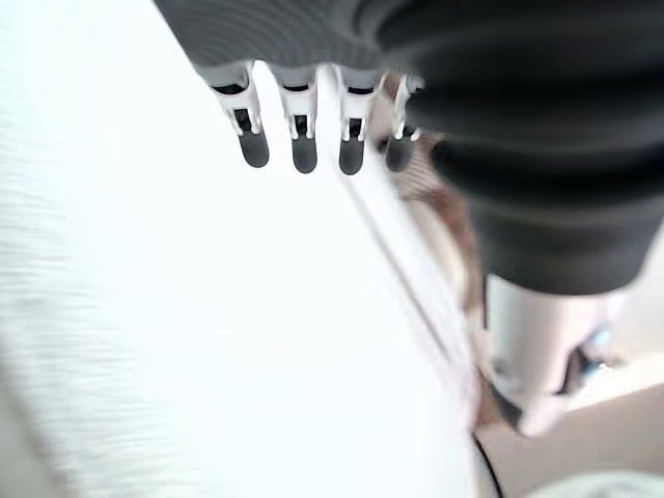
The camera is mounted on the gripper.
the point at 417,463 depth - 58.6 cm
measured depth of the point at 641,173 - 9.0 cm
Euclidean distance the point at 591,302 to the point at 641,173 - 7.4 cm
lens-to-point at 469,171 distance - 10.4 cm
the point at 469,171–the point at 243,54 distance - 8.4 cm
the point at 383,416 vs the point at 435,23 farther - The point at 383,416
the point at 591,302 depth (from camera) - 14.4 cm
depth to the point at 243,54 - 10.9 cm
